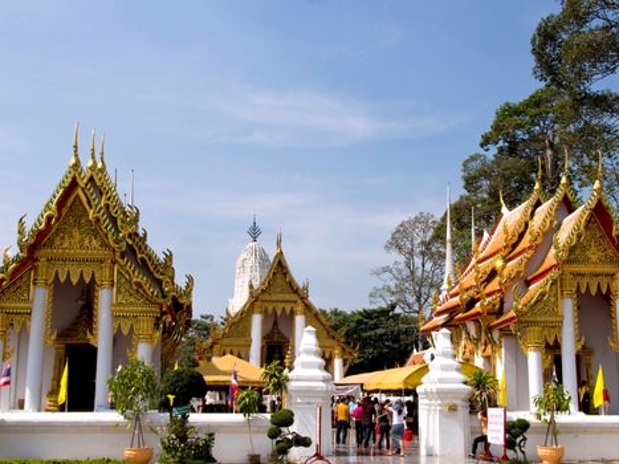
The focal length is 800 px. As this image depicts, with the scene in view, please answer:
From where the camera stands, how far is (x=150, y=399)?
13587 millimetres

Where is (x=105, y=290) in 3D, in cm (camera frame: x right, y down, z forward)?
(-425, 123, 1674)

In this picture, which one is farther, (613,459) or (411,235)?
(411,235)

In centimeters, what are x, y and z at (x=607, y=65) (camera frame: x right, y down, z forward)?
(841, -469, 2219)

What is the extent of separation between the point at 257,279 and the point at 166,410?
91.9 ft

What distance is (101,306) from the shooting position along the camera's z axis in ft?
54.9

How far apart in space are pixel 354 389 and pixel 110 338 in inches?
515

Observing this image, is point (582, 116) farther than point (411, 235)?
No

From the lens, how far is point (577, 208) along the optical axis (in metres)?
19.6

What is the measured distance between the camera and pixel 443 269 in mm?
48104

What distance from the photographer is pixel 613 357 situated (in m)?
18.7

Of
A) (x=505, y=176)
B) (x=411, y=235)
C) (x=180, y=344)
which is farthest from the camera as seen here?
(x=411, y=235)

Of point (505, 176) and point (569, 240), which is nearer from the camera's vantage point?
point (569, 240)

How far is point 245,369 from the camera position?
70.9 feet

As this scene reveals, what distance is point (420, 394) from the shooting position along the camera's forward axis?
1462 centimetres

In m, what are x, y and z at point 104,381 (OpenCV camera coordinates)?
(-4.17, 3.03, 16.30)

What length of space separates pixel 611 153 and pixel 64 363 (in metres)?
22.8

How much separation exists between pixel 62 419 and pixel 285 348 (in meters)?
16.2

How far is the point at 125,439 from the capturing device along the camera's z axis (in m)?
13.8

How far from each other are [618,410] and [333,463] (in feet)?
26.0

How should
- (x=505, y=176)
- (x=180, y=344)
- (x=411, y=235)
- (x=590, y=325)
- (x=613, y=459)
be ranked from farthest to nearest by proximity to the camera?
(x=411, y=235) → (x=505, y=176) → (x=180, y=344) → (x=590, y=325) → (x=613, y=459)

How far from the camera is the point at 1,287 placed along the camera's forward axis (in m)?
16.6

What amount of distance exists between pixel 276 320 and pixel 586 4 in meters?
15.3
